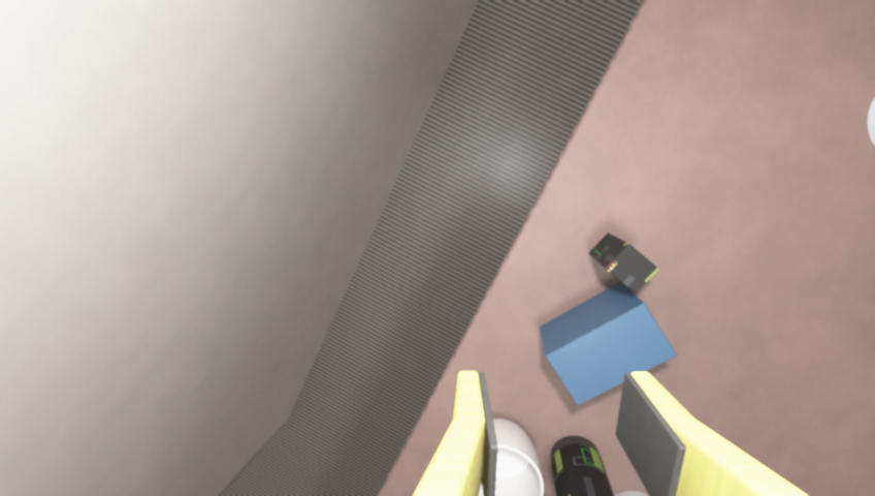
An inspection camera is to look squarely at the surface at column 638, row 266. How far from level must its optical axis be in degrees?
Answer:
90°
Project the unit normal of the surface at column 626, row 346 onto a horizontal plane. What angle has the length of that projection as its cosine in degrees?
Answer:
90°
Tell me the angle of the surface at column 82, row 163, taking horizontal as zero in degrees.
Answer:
90°
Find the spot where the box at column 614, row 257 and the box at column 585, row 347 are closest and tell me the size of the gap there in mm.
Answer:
11 millimeters
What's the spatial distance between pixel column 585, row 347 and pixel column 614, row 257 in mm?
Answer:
84 millimeters
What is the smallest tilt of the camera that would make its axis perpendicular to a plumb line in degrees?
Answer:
77°
